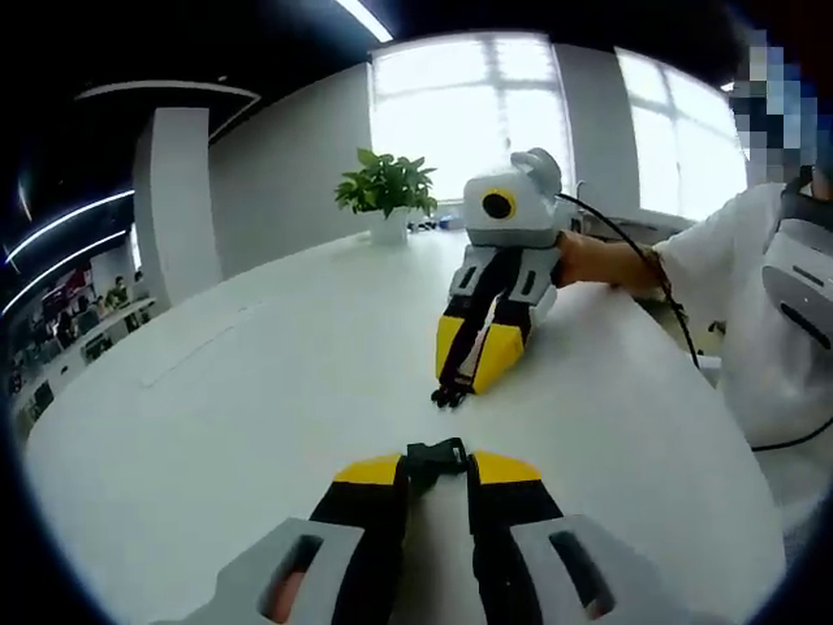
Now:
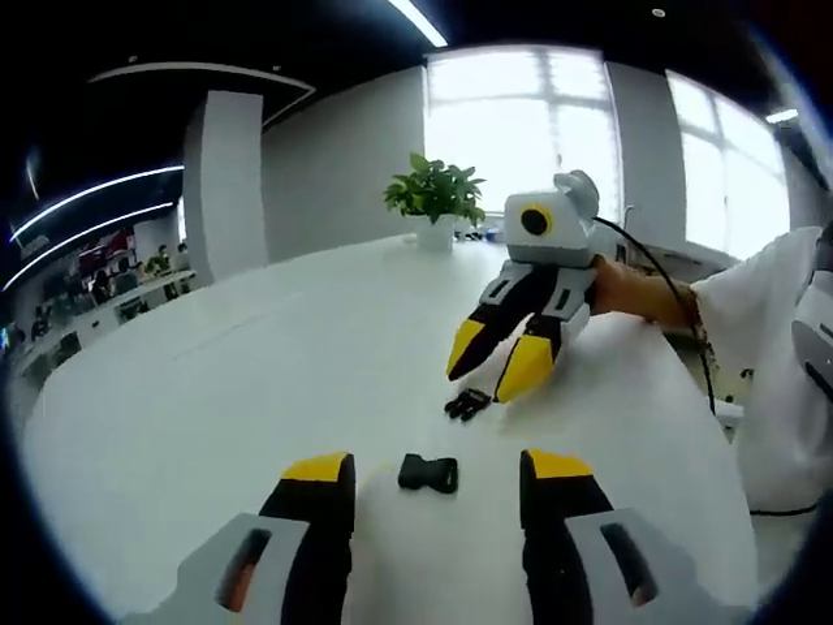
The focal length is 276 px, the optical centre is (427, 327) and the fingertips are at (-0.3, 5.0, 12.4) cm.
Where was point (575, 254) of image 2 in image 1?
[541, 235]
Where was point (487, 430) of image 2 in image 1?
[476, 412]
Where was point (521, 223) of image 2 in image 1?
[482, 208]
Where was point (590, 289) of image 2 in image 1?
[555, 269]
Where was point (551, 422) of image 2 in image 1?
[531, 396]
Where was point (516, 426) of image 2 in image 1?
[500, 404]
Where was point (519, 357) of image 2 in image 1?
[492, 345]
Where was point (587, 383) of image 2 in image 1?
[558, 354]
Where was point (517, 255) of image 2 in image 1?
[480, 240]
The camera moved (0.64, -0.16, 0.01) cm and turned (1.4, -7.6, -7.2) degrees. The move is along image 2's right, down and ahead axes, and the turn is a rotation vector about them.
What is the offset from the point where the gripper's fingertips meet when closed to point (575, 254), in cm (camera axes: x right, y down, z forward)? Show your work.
Same point in image 1: (541, 235)
Lens distortion: too large to triangulate
Depth ≈ 19.1 cm
Right of the camera ≈ 11.8 cm
Down from the camera ≈ -5.8 cm
Offset = (right, down, depth) - fingertips = (11.8, -5.8, 19.1) - (-0.3, 5.0, 12.4) = (12.1, -10.8, 6.7) cm
Between the fingers? no
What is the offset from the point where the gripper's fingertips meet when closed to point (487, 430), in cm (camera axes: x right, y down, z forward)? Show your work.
Same point in image 1: (476, 412)
Lens distortion: too large to triangulate
Depth ≈ 16.8 cm
Right of the camera ≈ 3.9 cm
Down from the camera ≈ 6.7 cm
Offset = (right, down, depth) - fingertips = (3.9, 6.7, 16.8) - (-0.3, 5.0, 12.4) = (4.2, 1.7, 4.4) cm
Between the fingers? no
